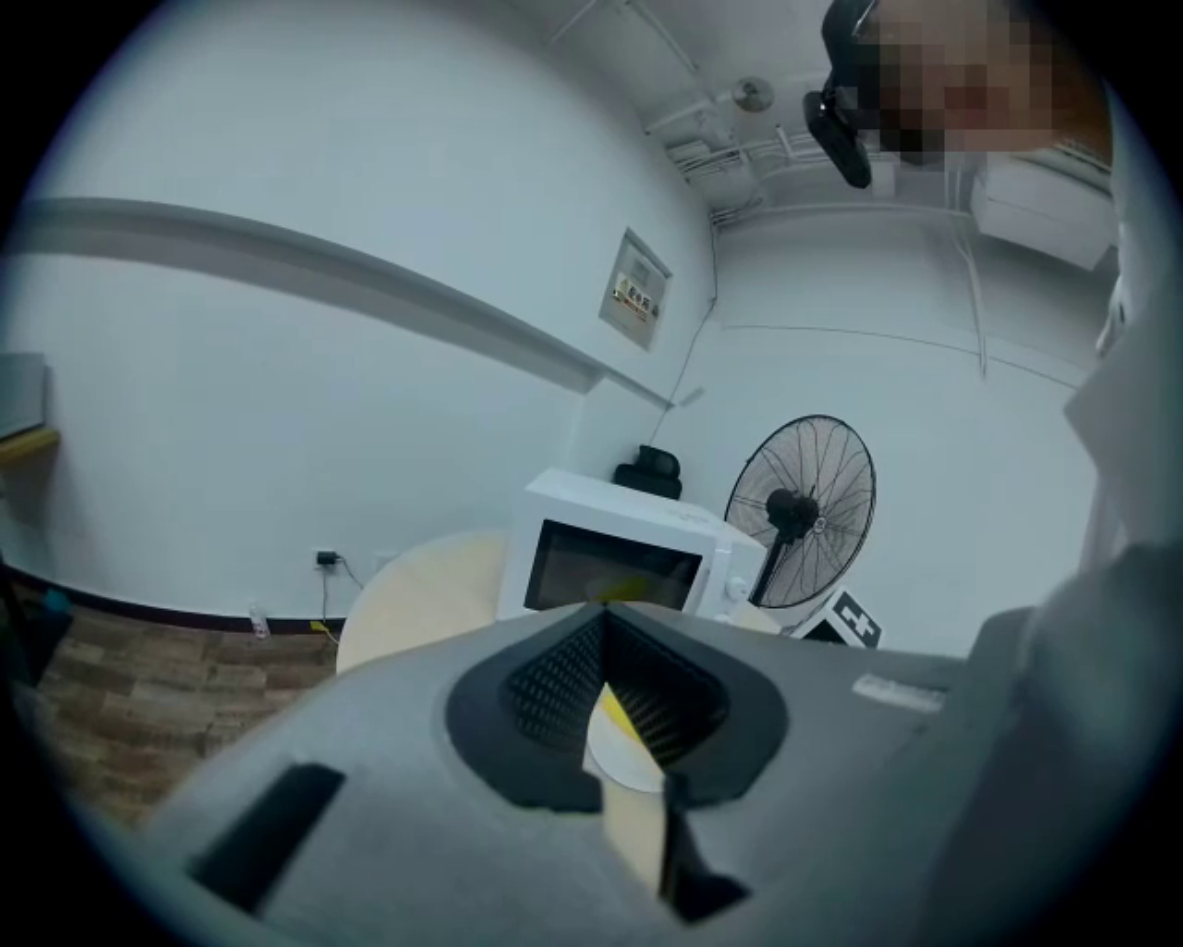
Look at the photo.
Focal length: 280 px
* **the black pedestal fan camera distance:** 93 centimeters
